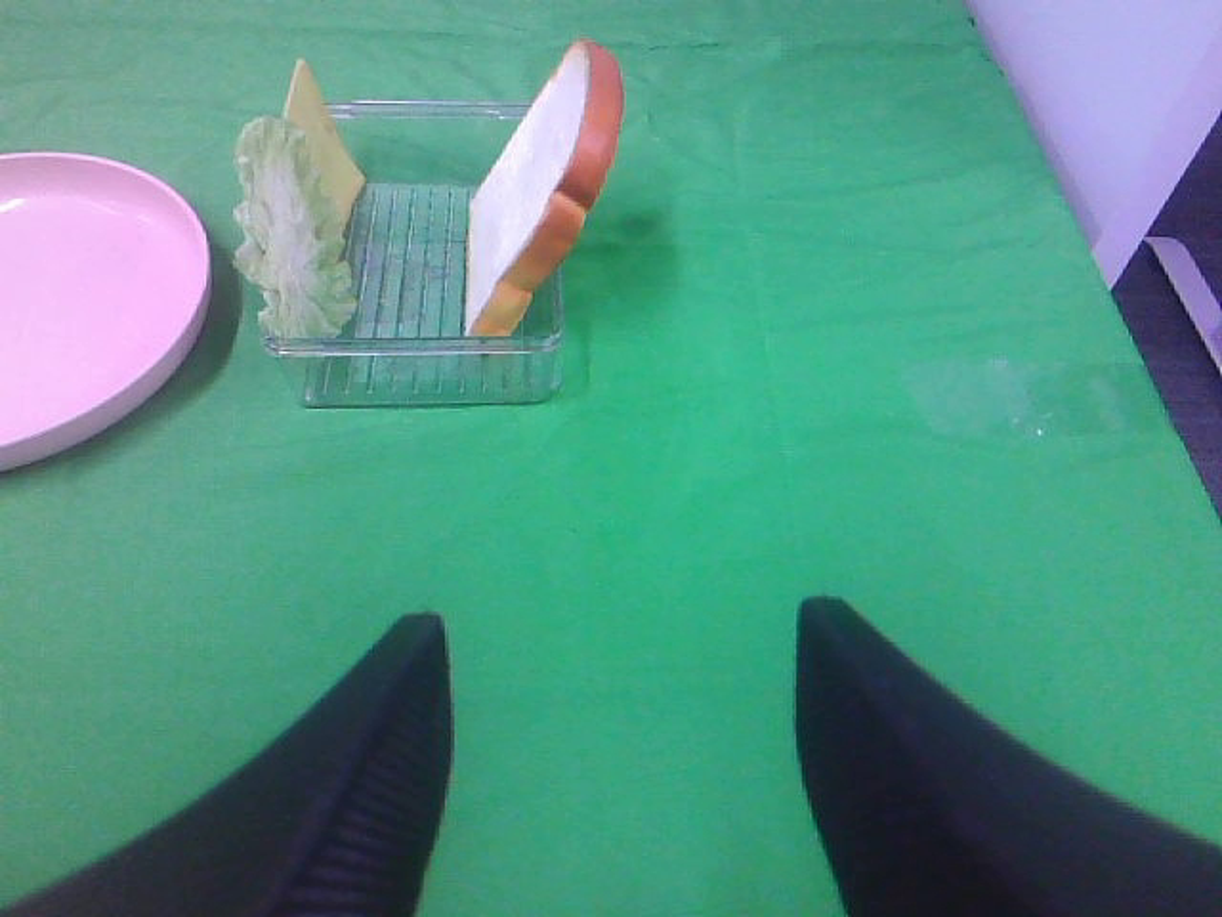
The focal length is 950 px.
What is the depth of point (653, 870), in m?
0.330
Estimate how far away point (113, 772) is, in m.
0.341
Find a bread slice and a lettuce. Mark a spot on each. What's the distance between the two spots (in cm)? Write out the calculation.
Bread slice: at (541, 190), depth ≈ 43.3 cm
Lettuce: at (291, 253), depth ≈ 44.1 cm
Gap in the image plane ≈ 11.9 cm
Depth gap = 44.1 − 43.3 = 0.8 cm
Straight-line distance = √(gap in the image plane² + depth gap²) = √(11.9² + 0.8²) = 11.9 cm
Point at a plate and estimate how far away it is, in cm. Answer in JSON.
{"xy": [104, 247], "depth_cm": 50.2}
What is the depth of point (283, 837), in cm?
7.1
